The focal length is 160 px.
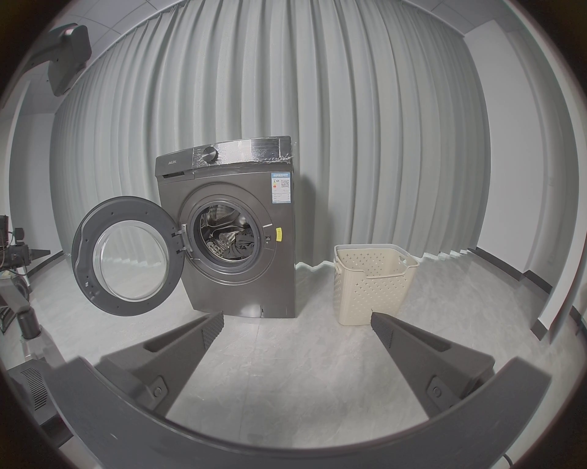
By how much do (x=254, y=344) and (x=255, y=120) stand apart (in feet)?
4.14

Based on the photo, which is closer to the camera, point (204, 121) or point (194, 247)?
point (194, 247)

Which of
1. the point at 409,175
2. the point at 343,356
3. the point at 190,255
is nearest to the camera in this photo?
the point at 343,356

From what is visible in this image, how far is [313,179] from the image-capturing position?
1.05 meters

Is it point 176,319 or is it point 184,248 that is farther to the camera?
point 176,319

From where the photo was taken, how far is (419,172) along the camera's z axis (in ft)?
3.29

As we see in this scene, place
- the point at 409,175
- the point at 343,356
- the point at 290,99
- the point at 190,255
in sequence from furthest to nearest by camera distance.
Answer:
the point at 409,175
the point at 290,99
the point at 190,255
the point at 343,356

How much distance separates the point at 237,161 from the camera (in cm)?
50.7

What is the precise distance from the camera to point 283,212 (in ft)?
1.90

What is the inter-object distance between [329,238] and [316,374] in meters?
0.93

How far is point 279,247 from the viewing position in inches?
24.64

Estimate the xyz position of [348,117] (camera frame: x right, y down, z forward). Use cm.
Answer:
(36.9, -79.3, 89.3)

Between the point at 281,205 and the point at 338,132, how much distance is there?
79.4cm

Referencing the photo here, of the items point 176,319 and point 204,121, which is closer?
point 176,319

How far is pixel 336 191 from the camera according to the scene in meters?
1.12

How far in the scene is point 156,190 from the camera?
1.04 m

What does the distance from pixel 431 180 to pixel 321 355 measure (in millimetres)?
1483

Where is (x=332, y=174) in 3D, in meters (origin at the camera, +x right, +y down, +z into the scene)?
(0.277, -0.429, 1.081)

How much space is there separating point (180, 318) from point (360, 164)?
5.016 feet

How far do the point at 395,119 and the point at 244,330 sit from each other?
1.67 metres

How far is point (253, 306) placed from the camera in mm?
736

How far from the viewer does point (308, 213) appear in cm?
113.0

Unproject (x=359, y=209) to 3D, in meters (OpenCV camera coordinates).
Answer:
(0.496, -0.188, 1.149)
